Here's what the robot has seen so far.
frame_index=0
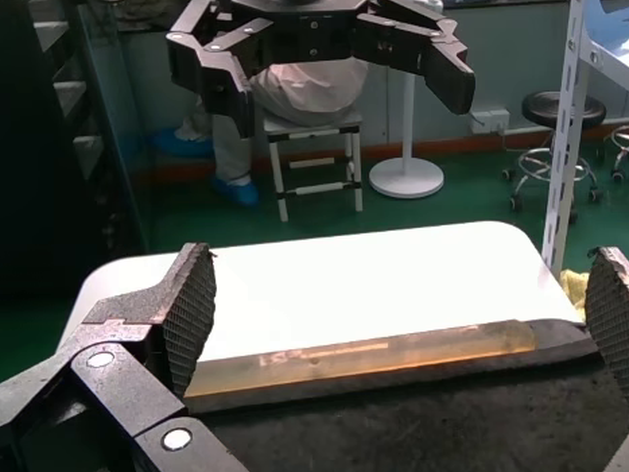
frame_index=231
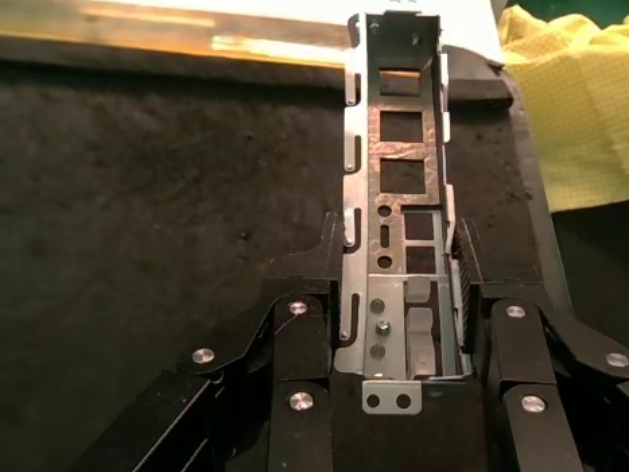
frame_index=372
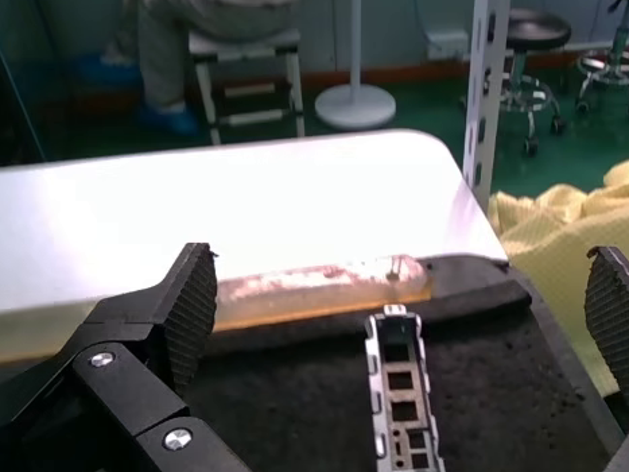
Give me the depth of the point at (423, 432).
approx. 12.4 inches

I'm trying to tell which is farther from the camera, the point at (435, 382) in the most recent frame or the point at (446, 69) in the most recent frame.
the point at (446, 69) in the most recent frame

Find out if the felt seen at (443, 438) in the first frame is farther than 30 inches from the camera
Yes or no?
no

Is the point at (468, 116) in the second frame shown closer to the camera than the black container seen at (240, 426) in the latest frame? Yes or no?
no

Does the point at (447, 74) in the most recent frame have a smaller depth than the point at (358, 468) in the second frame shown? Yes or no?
no

